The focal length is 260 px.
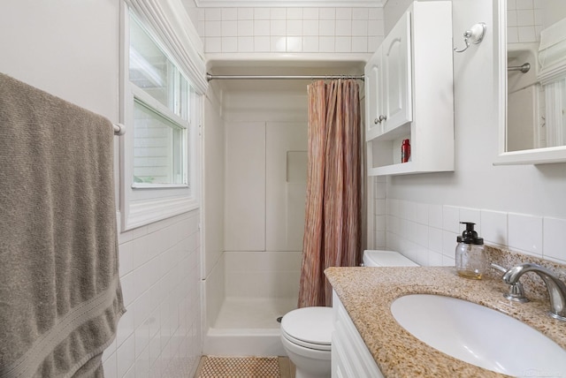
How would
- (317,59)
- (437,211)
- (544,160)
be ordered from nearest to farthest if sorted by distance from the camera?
(544,160) < (437,211) < (317,59)

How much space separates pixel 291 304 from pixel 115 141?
208 centimetres

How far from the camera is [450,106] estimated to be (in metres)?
1.09

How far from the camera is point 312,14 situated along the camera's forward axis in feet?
5.79

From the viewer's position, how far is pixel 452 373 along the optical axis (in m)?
0.42

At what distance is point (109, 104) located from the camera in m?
0.79

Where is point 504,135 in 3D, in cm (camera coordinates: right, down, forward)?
(66, -16, 78)

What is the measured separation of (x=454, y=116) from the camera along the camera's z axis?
42.9 inches

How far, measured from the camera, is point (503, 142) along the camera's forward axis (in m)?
0.78

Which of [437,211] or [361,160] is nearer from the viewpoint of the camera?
[437,211]

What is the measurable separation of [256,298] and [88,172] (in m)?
2.22

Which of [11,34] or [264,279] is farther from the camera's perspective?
[264,279]

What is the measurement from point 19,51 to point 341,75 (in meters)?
1.81

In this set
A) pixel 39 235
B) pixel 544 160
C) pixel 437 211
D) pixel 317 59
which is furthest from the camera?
pixel 317 59

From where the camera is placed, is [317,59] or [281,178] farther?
[281,178]

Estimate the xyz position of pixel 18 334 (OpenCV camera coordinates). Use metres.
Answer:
(-0.38, 0.21, 0.37)

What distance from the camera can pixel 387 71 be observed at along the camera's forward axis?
1358 mm

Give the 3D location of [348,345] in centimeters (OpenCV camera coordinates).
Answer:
(18, 45, 74)

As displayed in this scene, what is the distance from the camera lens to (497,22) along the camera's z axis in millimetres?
792

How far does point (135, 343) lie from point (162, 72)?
1.22 m

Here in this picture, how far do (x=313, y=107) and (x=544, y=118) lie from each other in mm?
1296

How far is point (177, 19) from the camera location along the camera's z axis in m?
1.19

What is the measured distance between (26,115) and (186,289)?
48.7 inches
